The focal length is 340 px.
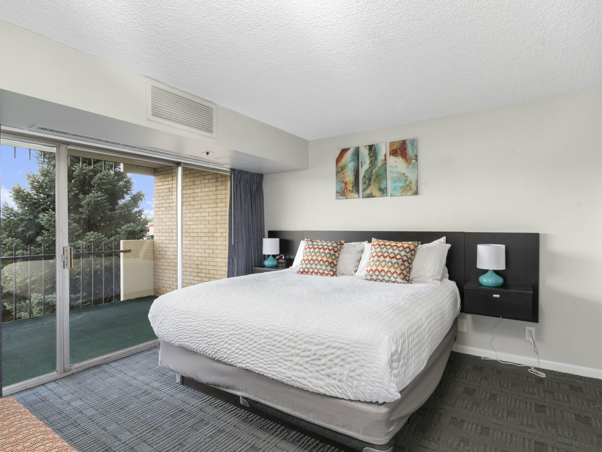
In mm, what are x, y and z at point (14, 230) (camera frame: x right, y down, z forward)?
(-2258, 37, 2719)

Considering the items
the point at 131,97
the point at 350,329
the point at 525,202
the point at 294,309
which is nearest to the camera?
the point at 350,329

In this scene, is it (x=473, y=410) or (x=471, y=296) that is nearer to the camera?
(x=473, y=410)

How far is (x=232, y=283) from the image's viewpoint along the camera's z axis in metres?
2.96

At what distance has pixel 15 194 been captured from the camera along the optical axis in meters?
2.74

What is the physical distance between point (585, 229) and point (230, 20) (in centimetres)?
323

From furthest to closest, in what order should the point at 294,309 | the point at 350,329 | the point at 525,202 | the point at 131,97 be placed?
the point at 525,202
the point at 131,97
the point at 294,309
the point at 350,329

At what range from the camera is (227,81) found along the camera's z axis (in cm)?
274

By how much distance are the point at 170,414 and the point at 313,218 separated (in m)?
2.82

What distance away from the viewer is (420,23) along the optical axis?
1959 mm

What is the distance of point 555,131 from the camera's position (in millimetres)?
3029

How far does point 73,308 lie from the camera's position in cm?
307

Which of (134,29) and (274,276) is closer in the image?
(134,29)

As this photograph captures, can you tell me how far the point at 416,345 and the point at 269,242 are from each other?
2.84m

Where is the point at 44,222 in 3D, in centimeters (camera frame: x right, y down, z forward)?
(-214, -3, 288)

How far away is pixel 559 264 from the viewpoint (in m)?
3.00

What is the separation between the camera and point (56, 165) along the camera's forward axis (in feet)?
9.62

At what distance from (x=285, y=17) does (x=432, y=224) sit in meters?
2.57

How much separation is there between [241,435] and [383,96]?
2.83 metres

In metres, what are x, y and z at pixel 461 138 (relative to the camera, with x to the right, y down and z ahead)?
(1.66, -0.90, 3.48)

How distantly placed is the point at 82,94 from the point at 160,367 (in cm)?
230

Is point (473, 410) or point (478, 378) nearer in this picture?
point (473, 410)

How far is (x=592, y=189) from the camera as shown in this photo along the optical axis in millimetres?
2867
